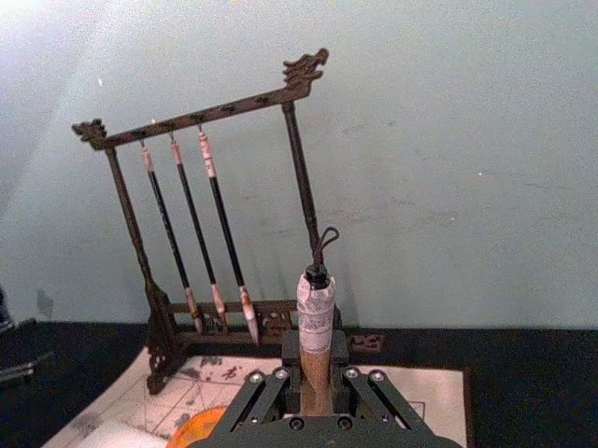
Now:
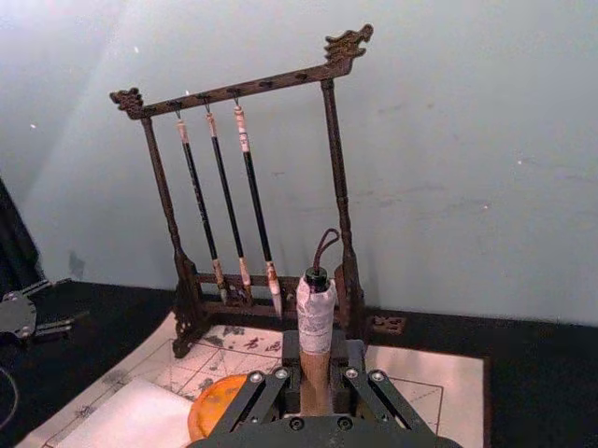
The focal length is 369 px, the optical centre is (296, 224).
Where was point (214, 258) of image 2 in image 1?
[186, 286]
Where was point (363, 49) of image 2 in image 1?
[321, 72]
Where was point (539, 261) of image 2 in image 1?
[507, 268]
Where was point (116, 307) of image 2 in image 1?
[86, 345]
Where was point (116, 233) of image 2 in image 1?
[84, 268]
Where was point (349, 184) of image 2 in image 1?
[319, 204]
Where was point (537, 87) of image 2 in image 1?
[488, 101]
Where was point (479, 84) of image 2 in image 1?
[435, 101]
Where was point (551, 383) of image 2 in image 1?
[529, 388]
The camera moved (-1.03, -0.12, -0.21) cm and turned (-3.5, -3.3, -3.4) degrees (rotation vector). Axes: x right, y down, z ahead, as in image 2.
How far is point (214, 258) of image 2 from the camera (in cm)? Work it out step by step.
Match in image 1: (186, 286)
Lens distortion: small
With the camera's turn undone = (186, 286) rotated by (3.5, 3.3, 3.4) degrees = (207, 256)
Shift in x = 207 - 214 = -7 px, too small to triangulate
Depth ≈ 48.5 cm
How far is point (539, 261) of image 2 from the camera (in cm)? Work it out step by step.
Match in image 1: (507, 268)
Lens distortion: small
With the camera's turn undone = (507, 268) rotated by (3.5, 3.3, 3.4) degrees = (532, 260)
Shift in x = 532 - 539 = -7 px, too small to triangulate
Depth ≈ 44.6 cm
